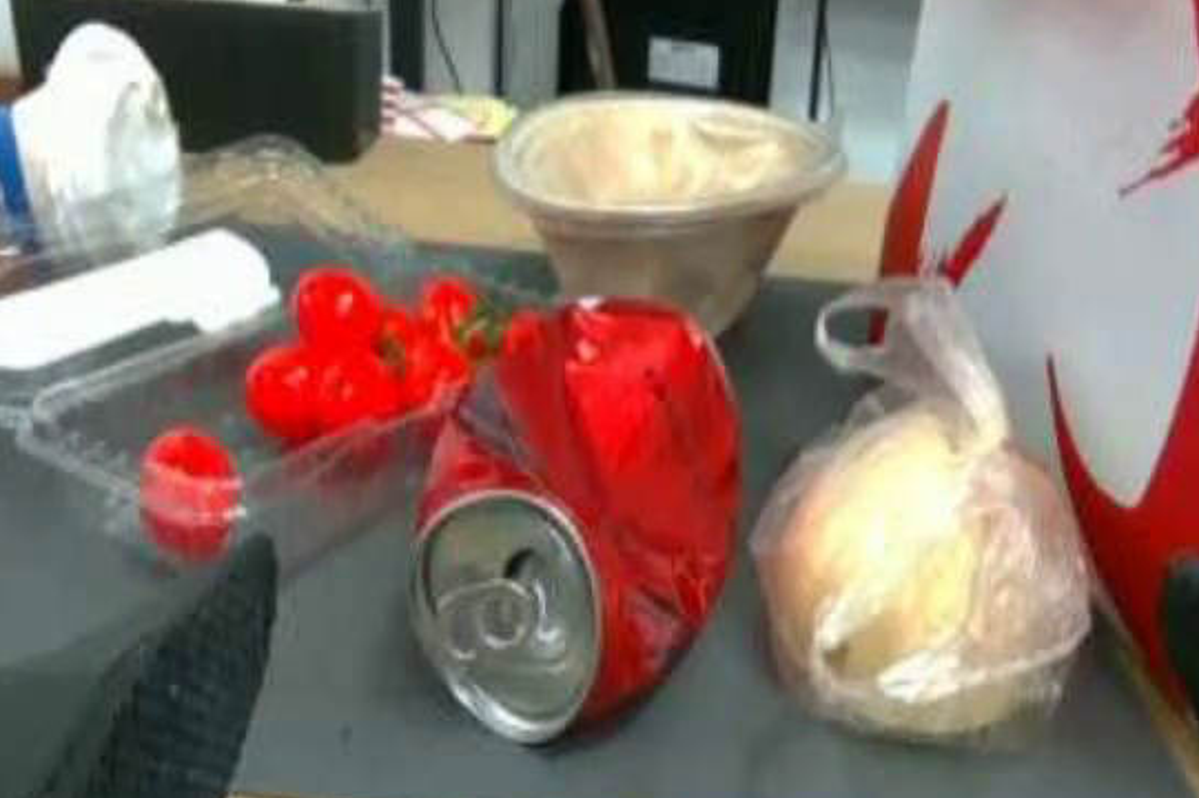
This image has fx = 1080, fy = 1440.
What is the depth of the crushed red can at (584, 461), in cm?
28.7
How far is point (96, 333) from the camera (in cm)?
39.5
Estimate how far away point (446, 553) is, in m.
0.261
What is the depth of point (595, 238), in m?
0.424
